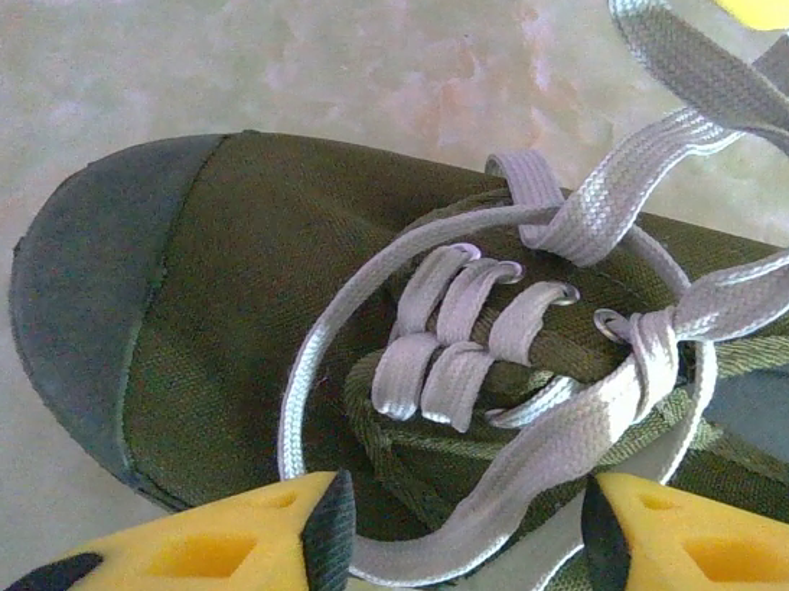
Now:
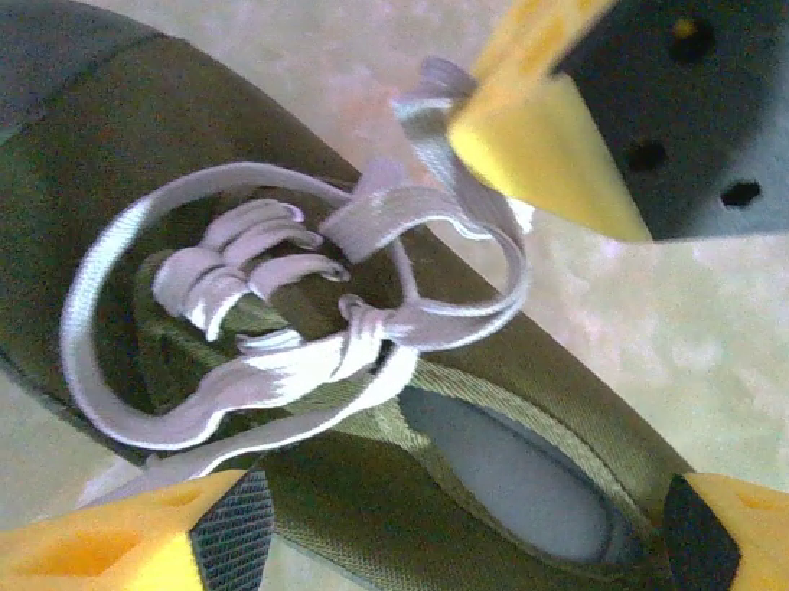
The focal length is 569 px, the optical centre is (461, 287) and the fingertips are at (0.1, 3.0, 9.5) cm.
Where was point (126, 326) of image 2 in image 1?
[349, 449]
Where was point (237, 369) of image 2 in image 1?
[518, 450]
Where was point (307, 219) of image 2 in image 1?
[487, 250]
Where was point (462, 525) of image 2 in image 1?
out of view
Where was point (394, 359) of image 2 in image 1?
[706, 360]
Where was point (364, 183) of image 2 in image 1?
[522, 185]
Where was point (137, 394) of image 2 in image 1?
[402, 518]
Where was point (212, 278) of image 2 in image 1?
[444, 364]
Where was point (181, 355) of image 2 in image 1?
[421, 455]
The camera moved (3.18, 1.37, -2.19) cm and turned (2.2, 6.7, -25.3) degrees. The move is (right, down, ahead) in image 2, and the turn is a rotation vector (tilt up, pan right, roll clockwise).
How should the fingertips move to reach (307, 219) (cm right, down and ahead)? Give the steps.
Same point in image 1: (487, 250)
Lens distortion: small
Corrected for the turn = (487, 250) rotated by (-2.2, -6.7, 25.3) degrees = (431, 271)
Parallax in x = 431 - 307 = 124 px
Pixels from centre = 431 - 461 = -30 px
Depth = (focal length × move right - pixels from centre × move ahead) / parallax = (569 × 3.18 - (-30) × (-2.19)) / 124 = (1809.42 - 65.7) / 124 = 1743.72 / 124 = 14.1 cm
Right of the camera = (x - centre x) × depth / focal length = (307 - 461) × 14.1 / 569 = -3.8 cm
Down from the camera = (y - centre y) × depth / focal length = (219 - 287) × 14.1 / 569 = -1.7 cm
Offset = (right, down, depth) - fingertips = (-3.8, -1.7, 14.1) - (0.1, 3.0, 9.5) = (-3.9, -4.7, 4.6) cm
Between the fingers? no
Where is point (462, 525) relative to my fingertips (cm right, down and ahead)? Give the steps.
Same point in image 1: out of view, so can't triangulate
Estimated depth ≈ 14.7 cm
Right of the camera = (x - centre x) × depth / focal length = (462 - 461) × 14.7 / 569 = 0.0 cm
Down from the camera = (y - centre y) × depth / focal length = (525 - 287) × 14.7 / 569 = 6.1 cm
Offset = (right, down, depth) - fingertips = (0.0, 6.1, 14.7) - (0.1, 3.0, 9.5) = (-0.1, 3.1, 5.2) cm
Between the fingers? no
